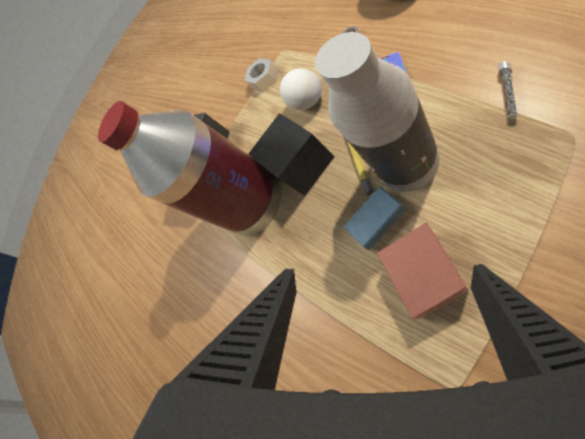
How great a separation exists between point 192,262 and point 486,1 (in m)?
0.40

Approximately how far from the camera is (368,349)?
0.25 meters

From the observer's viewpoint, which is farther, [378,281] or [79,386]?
[79,386]

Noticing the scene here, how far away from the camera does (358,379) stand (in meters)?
0.25

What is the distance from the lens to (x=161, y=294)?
379 millimetres

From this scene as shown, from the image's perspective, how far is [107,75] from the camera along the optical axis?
67.0 centimetres

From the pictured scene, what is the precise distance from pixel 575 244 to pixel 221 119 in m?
0.38

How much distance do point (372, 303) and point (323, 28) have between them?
0.30m

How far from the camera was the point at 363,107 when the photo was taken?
0.573 ft

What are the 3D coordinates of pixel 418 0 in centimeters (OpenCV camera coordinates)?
(12.5, -23.1, 30.9)

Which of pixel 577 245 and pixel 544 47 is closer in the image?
pixel 577 245

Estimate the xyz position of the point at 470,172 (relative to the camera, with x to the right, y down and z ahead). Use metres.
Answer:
(0.131, -0.033, 0.239)

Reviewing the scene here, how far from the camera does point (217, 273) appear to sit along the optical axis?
342mm

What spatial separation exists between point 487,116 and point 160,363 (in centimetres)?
39.9

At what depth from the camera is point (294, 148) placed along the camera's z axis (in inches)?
10.79

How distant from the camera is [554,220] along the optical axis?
0.20 meters

